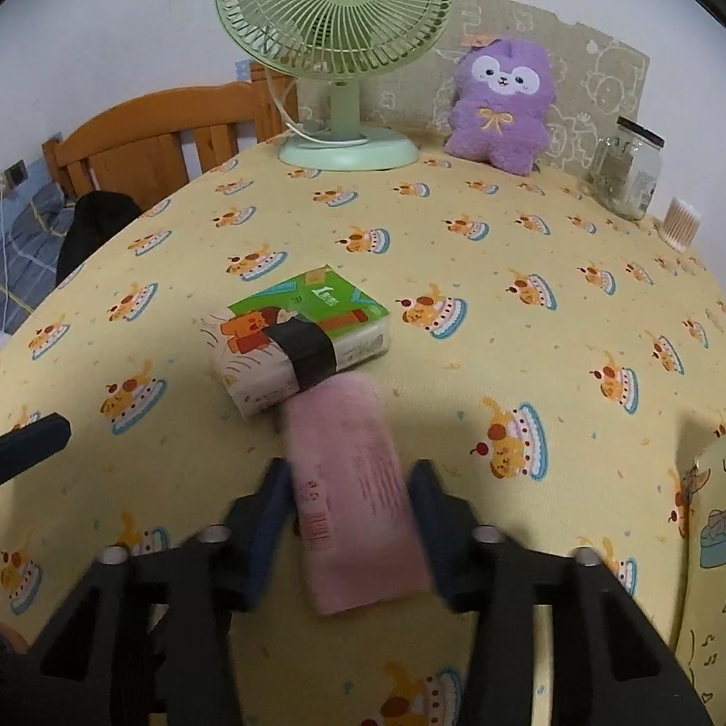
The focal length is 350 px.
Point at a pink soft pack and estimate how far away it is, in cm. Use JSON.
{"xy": [363, 555], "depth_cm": 10.2}
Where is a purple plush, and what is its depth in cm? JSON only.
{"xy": [493, 109], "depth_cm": 30.0}
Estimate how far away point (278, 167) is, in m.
0.330
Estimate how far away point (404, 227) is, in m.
0.239
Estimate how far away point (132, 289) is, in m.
0.201
